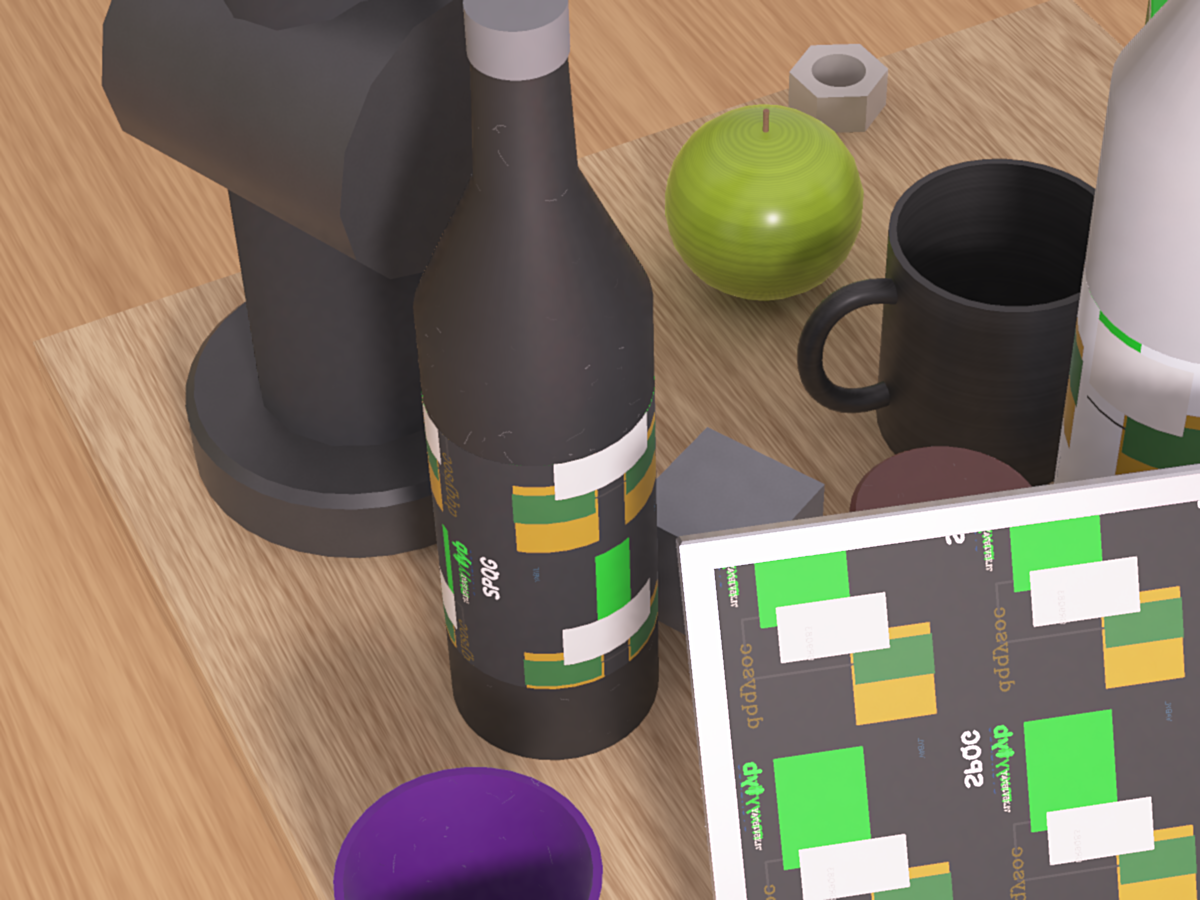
Find the real distance, not the image one, between the surface at (1052, 133) and the bottle @ (539, 416). [inches] Number only.
17.6
Find the real distance, not the image one, between the mug @ (962, 344) and the nut @ (839, 86). [inches] Number only.
10.4
Find the real distance, not the image one, between the surface at (1101, 762) and the surface at (771, 86). [inches] Number only.
61.1
Find the real distance, not the image one, between the surface at (300, 774) and the surface at (705, 251). [inches] Number only.
11.0
Find the real distance, not the image one, between the surface at (424, 86) and the surface at (978, 897). [inches] Number only.
12.6
The mug @ (962, 344) or the bottle @ (539, 416), farther from camera?
mug
I'd like the distance from the camera to the nut @ (839, 86). [inches] Number only.
47.4
What is the depth value of the surface at (1052, 133)? [inches] Number only.
46.4
